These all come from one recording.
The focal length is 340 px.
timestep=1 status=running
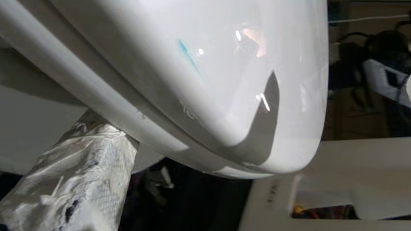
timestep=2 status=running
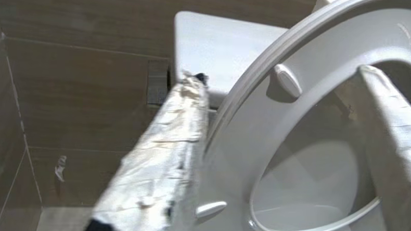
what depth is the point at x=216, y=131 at 38.1 cm
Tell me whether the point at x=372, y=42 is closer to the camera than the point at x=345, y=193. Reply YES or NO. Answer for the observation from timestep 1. NO
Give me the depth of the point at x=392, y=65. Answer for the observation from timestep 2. 34.5 cm
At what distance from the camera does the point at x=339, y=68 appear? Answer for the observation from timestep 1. 58.8 cm
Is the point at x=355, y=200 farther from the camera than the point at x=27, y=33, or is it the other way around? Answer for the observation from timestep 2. The point at x=27, y=33
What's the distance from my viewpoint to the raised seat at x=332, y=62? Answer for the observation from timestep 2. 33.4 cm
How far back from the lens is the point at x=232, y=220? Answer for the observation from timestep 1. 37.2 cm
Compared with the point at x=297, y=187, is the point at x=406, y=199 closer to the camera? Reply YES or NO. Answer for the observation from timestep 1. YES
